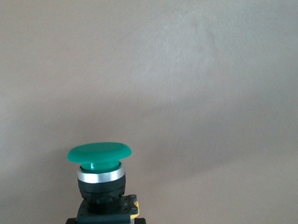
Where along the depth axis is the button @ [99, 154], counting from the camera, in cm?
Approximately 14.0 centimetres.
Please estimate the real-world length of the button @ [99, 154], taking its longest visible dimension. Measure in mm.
Approximately 37 millimetres.
